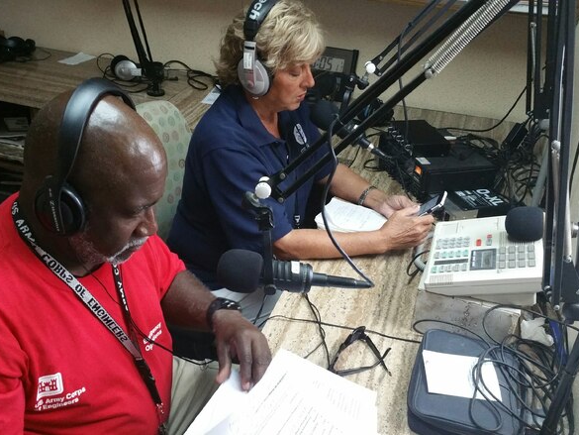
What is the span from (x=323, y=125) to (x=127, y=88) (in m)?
1.10

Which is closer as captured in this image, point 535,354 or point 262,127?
point 535,354

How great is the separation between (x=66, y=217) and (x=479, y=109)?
6.52 ft

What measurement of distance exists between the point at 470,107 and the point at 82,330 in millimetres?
1928

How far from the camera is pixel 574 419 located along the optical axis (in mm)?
1062

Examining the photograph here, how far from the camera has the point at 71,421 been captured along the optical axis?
3.20 ft

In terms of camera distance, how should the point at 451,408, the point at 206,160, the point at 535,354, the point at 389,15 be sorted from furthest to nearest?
the point at 389,15
the point at 206,160
the point at 535,354
the point at 451,408

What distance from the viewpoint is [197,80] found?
2.52 m

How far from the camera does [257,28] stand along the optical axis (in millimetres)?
1319

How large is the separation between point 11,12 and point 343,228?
2.08 m

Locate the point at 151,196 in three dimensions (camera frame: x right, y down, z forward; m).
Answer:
(-0.21, -0.03, 0.89)

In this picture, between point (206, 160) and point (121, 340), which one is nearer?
point (121, 340)

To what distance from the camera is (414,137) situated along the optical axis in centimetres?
184

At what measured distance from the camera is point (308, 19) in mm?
1525

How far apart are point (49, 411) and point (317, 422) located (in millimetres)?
446

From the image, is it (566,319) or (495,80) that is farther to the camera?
(495,80)

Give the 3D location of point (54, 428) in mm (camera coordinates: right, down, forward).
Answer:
(-401, 360, 966)

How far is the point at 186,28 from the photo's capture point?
254 cm

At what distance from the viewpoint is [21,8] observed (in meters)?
2.65

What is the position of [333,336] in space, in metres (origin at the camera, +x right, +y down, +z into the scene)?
(0.09, 0.25, 1.19)

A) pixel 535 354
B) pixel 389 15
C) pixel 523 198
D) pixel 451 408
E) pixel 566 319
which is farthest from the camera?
pixel 389 15

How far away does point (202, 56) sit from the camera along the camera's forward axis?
2.59 metres

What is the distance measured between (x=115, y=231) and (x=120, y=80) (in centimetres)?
174
